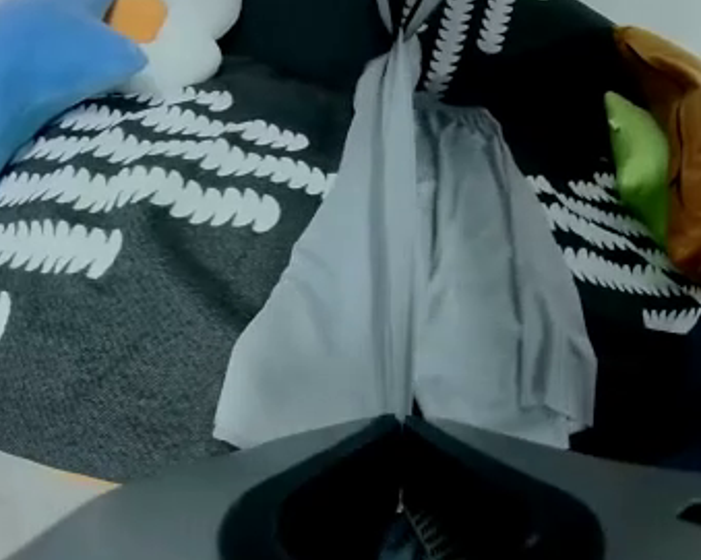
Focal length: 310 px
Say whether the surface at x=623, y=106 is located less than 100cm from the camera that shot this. yep
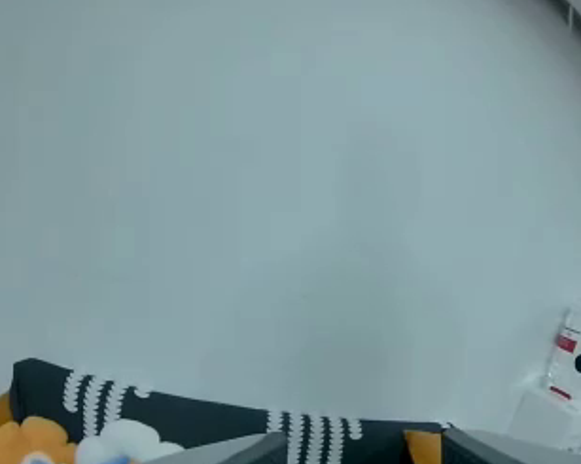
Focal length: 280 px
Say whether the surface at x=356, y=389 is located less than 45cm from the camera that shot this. nope
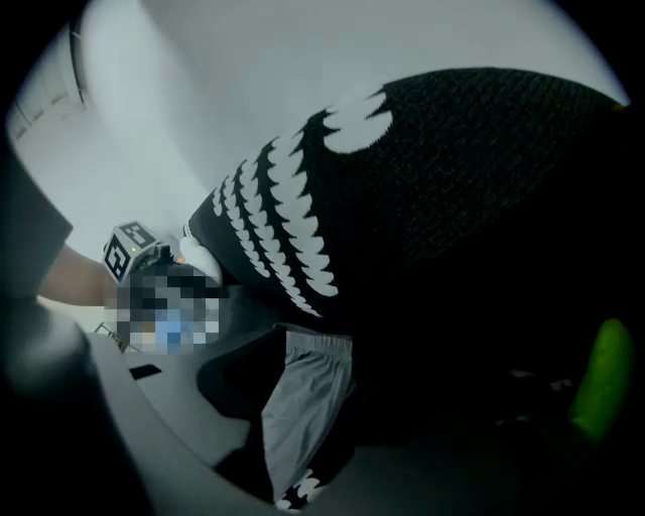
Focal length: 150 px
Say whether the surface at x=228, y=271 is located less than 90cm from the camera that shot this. yep
